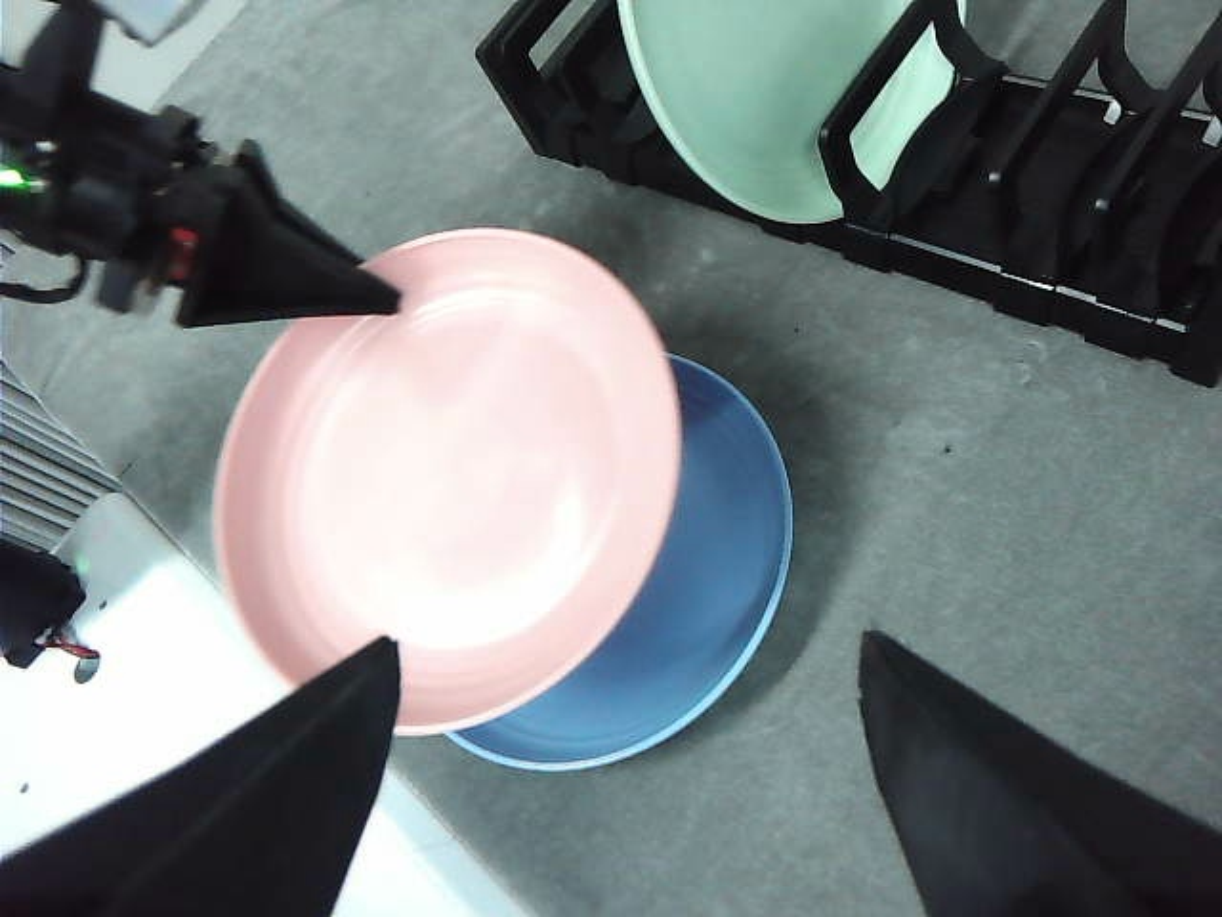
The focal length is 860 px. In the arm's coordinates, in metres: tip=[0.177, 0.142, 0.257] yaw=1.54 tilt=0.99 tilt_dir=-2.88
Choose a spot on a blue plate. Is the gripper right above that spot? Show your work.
Blue plate: pixel (715, 575)
Where the gripper would land: (889, 867)
Gap right in the picture ≈ -0.053 m
Gap up in the picture ≈ 0.112 m
Picture right, in the arm's axes = (cos(yaw), sin(yaw)) = (cos(1.54), sin(1.54)) = (0.031, 1.000)
Picture up, in the arm's axes = (-sin(yaw), cos(yaw)) = (-1.000, 0.031)
Move = gap right × picture right + gap up × picture up = -0.053 × (0.031, 1.000) + 0.112 × (-1.000, 0.031) = (-0.114, -0.050) m
Target = tip + move = (0.177, 0.142) + (-0.114, -0.050) = (0.063, 0.092) m
Length of the move = √((-0.114)² + (-0.050)²) = 0.124 m
Lined up (within 0.02 m)? 0.124 ≥ 0.02, so no
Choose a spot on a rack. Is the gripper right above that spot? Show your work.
Rack: pixel (1072, 251)
Where the gripper would land: (889, 867)
Gap right in the picture ≈ 0.112 m
Gap up in the picture ≈ 0.225 m
Picture right, in the arm's axes = (cos(yaw), sin(yaw)) = (cos(1.54), sin(1.54)) = (0.031, 1.000)
Picture up, in the arm's axes = (-sin(yaw), cos(yaw)) = (-1.000, 0.031)
Move = gap right × picture right + gap up × picture up = 0.112 × (0.031, 1.000) + 0.225 × (-1.000, 0.031) = (-0.222, 0.119) m
Target = tip + move = (0.177, 0.142) + (-0.222, 0.119) = (-0.045, 0.261) m
Length of the move = √((-0.222)² + 0.119²) = 0.252 m
Lined up (within 0.02 m)? 0.252 ≥ 0.02, so no
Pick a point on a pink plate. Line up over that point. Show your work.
Pink plate: pixel (459, 469)
Where the gripper would land: (889, 867)
Gap right in the picture ≈ -0.141 m
Gap up in the picture ≈ 0.146 m
Picture right, in the arm's axes = (cos(yaw), sin(yaw)) = (cos(1.54), sin(1.54)) = (0.031, 1.000)
Picture up, in the arm's axes = (-sin(yaw), cos(yaw)) = (-1.000, 0.031)
Move = gap right × picture right + gap up × picture up = -0.141 × (0.031, 1.000) + 0.146 × (-1.000, 0.031) = (-0.150, -0.136) m
Target = tip + move = (0.177, 0.142) + (-0.150, -0.136) = (0.027, 0.006) m
Length of the move = √((-0.150)² + (-0.136)²) = 0.202 m
Already lined up (within 0.02 m)? 0.202 ≥ 0.02, so no
